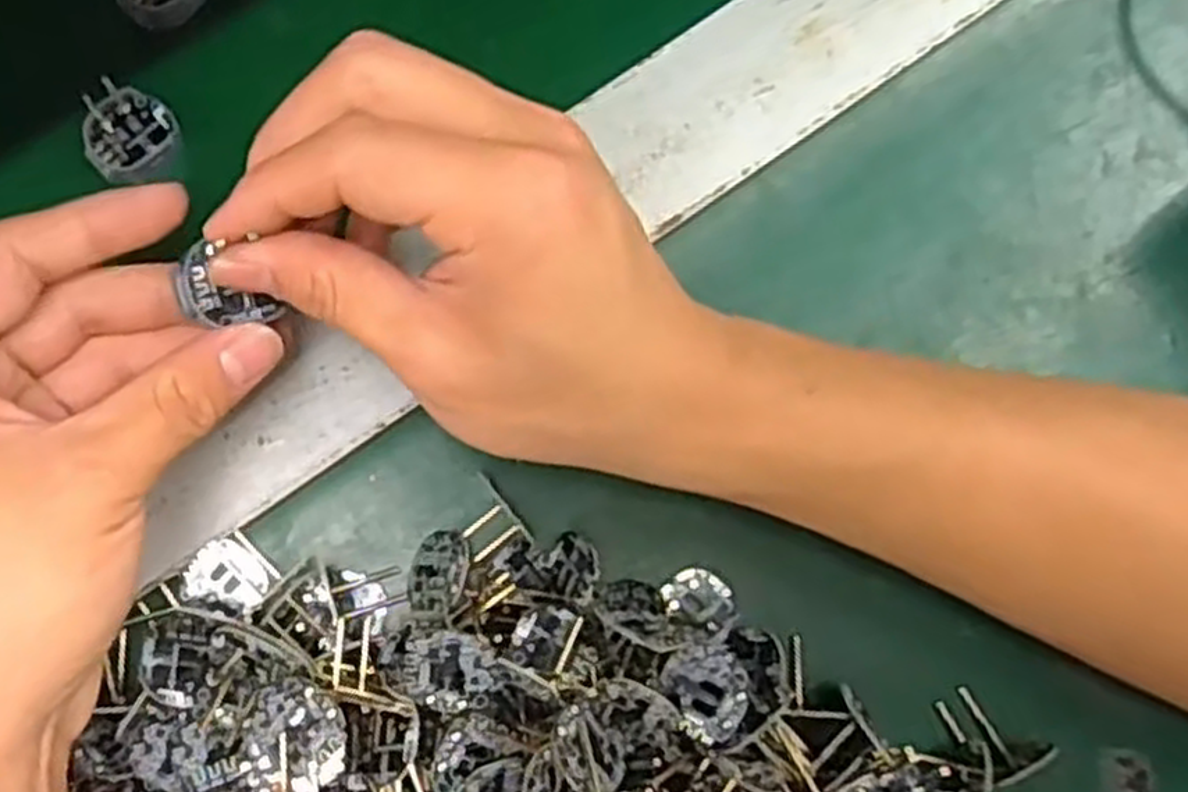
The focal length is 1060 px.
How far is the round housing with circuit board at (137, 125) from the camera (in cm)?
34.1
